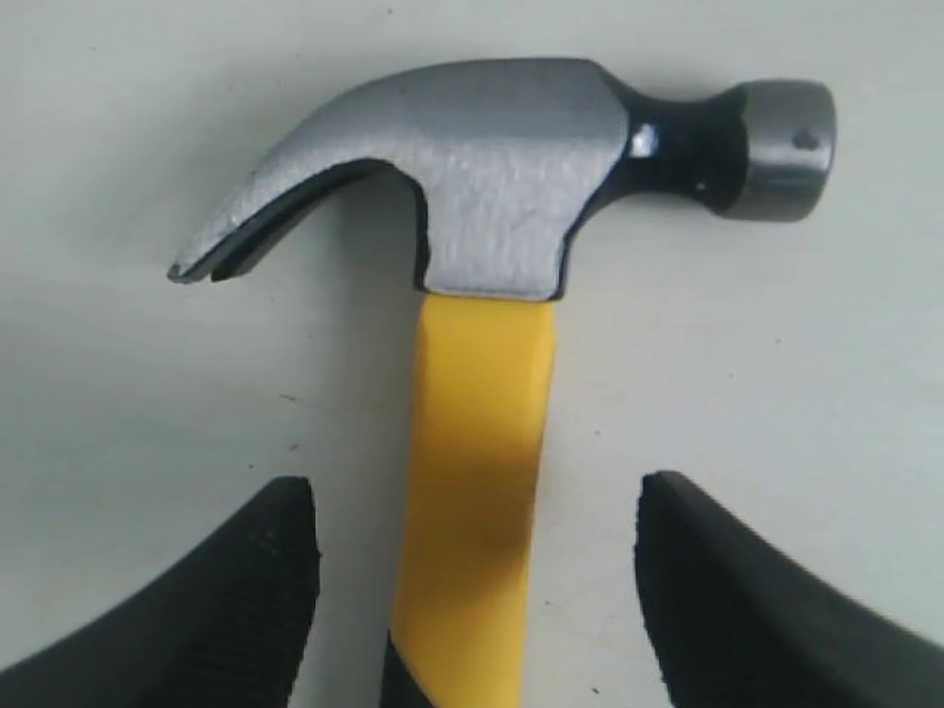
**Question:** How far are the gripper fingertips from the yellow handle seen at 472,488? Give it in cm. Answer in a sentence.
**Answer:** From the end effector fingertips to the yellow handle seen at 472,488 it is 0.7 cm.

